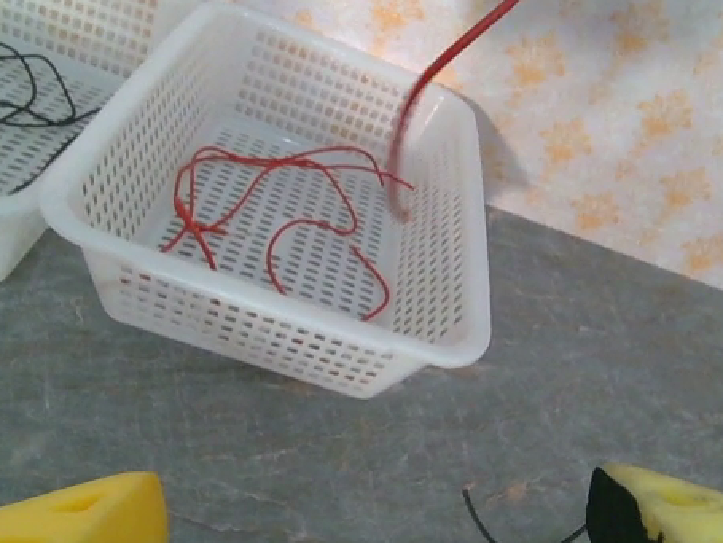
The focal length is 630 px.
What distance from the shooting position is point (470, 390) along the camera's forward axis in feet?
1.57

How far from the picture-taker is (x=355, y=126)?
614 millimetres

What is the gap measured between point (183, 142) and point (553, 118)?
1.165ft

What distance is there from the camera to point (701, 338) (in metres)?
0.64

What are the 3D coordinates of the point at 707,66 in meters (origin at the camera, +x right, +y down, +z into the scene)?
(0.321, -0.190, 0.572)

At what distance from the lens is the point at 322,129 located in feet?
2.03

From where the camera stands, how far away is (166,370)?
15.86 inches

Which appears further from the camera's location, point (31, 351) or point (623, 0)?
point (623, 0)

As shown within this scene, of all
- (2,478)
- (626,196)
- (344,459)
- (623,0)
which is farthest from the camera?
(626,196)

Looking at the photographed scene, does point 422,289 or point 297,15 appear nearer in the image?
point 422,289

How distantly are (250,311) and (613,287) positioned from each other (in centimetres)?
46.0

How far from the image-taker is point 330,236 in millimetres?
541

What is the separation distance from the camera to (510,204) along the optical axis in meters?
0.69

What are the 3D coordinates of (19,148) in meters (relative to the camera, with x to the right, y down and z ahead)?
(-0.268, -0.096, 0.489)

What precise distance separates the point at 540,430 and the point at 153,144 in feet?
1.18

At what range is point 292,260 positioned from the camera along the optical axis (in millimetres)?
503

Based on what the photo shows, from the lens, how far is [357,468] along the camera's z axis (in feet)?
1.31

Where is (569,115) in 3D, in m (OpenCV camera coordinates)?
(0.205, -0.154, 0.615)

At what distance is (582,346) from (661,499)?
51.5cm

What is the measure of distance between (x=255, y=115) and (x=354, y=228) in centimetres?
16.0

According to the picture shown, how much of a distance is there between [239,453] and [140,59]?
392mm

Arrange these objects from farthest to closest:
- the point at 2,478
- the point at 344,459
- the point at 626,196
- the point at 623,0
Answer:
the point at 626,196
the point at 623,0
the point at 344,459
the point at 2,478

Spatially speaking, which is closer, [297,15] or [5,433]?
[5,433]
